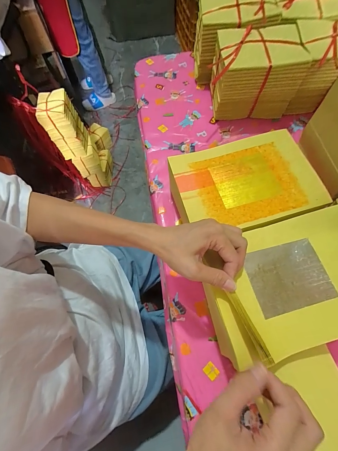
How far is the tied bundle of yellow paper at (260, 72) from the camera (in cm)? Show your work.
Opposite edges: (212, 66), (310, 66)
Actual size ≈ 21.7 cm
Apparent size = 310 - 212 = 98 px
Focal length ≈ 220 px
Distance = focal length * actual size / apparent size = 220 * 21.7 / 98 = 48.7 cm
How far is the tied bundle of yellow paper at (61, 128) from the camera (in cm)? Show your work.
Opposite edges: (43, 92), (80, 156)
Actual size ≈ 35.5 cm
Apparent size = sqrt((80 - 43)^2 + (156 - 92)^2) = 74 px
Distance = focal length * actual size / apparent size = 220 * 35.5 / 74 = 105.5 cm
